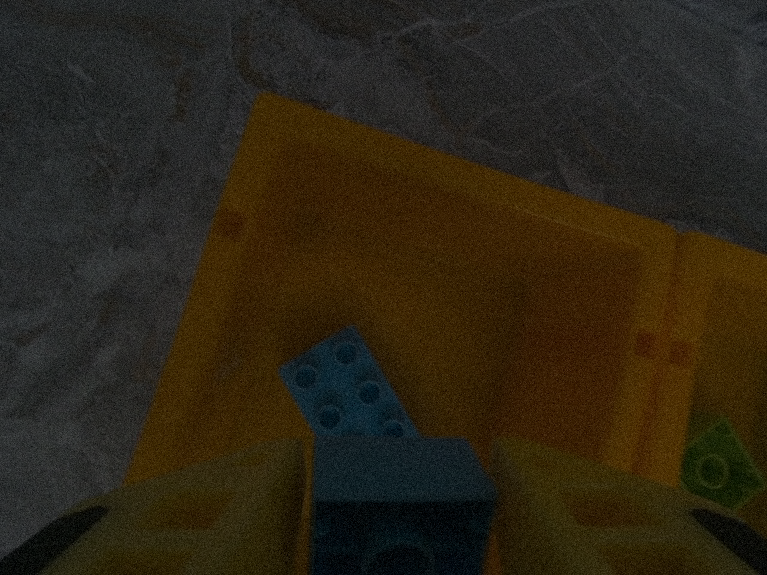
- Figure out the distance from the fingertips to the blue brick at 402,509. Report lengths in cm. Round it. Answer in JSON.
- {"result_cm": 1}
